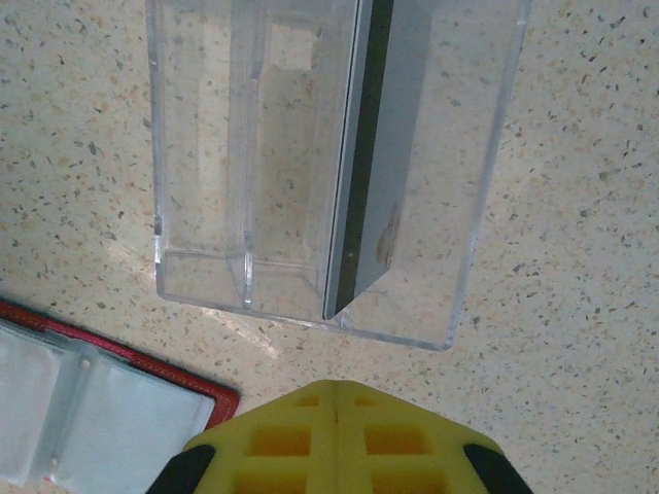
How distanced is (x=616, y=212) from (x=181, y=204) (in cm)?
19.2

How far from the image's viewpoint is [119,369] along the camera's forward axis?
0.638ft

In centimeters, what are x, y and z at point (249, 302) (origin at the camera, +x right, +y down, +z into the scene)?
(-3.9, 2.4, 19.3)

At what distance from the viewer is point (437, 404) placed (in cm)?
21.2

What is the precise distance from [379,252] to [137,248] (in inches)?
4.36

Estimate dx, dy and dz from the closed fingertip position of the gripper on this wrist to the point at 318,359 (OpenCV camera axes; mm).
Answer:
(-8, 20, 110)

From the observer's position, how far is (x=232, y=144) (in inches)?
6.63

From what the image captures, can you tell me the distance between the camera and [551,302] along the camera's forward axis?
0.627 feet

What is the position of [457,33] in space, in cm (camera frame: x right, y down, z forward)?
(4.9, -8.4, 15.4)

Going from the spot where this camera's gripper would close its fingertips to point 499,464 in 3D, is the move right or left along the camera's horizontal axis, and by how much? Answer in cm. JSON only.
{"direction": "right", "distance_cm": 2.3}

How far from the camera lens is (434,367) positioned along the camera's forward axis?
0.20 m

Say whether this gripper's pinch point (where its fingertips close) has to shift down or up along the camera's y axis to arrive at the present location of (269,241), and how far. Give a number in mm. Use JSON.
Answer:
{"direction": "up", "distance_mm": 39}

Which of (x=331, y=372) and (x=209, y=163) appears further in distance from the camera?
(x=331, y=372)

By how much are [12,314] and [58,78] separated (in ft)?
0.36

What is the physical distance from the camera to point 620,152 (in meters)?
0.17

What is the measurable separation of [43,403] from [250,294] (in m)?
0.12

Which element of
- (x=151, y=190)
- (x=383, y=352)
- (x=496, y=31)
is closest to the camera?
(x=496, y=31)

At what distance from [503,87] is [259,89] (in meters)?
0.10

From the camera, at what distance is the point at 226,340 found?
20.0 cm

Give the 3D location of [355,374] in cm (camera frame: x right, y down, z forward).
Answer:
(1.3, 6.3, 20.6)

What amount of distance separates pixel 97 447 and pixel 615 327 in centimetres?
27.2

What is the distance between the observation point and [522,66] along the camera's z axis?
0.16 metres

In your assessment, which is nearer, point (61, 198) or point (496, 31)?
point (496, 31)

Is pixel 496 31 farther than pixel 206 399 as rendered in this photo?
No

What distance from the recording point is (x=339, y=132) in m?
0.17

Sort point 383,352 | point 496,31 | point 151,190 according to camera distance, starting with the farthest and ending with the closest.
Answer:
1. point 383,352
2. point 151,190
3. point 496,31

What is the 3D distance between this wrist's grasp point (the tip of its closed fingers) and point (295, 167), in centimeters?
10.7
